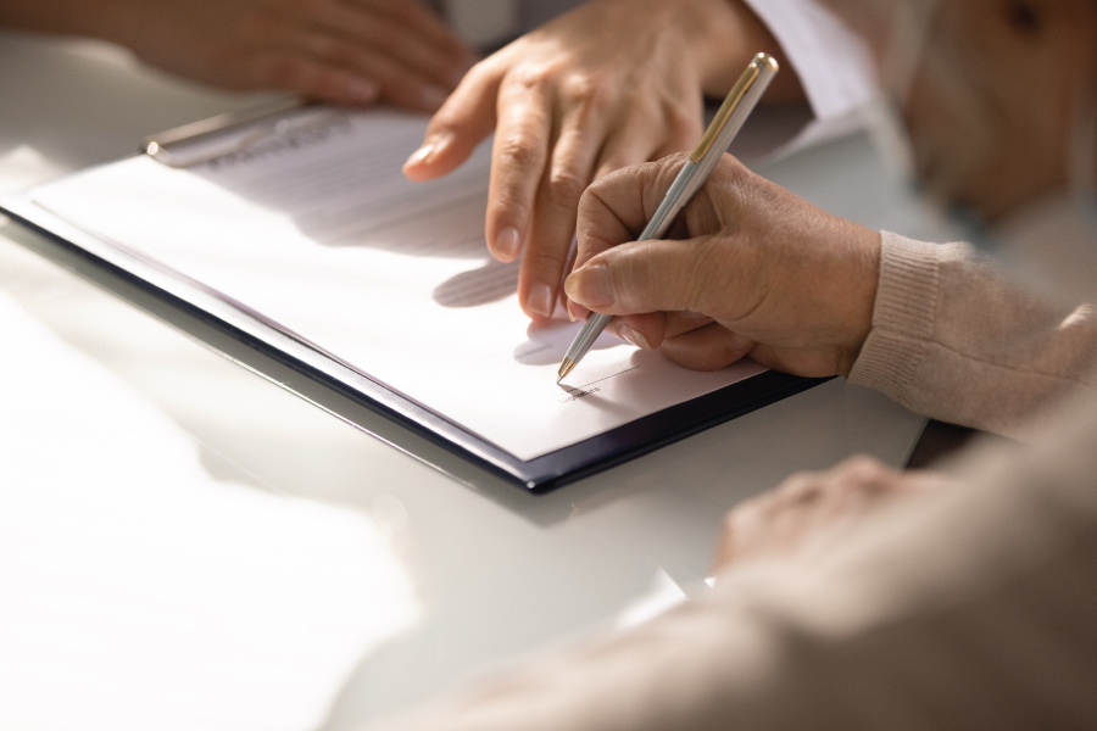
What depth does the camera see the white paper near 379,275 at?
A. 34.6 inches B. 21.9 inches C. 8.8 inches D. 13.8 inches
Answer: B. 21.9 inches
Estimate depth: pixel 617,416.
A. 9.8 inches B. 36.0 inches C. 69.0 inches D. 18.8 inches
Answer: D. 18.8 inches
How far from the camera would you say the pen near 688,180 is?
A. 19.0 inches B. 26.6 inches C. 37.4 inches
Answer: A. 19.0 inches
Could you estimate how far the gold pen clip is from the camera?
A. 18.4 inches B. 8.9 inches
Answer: A. 18.4 inches
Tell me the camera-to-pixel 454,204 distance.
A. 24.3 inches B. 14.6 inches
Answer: A. 24.3 inches
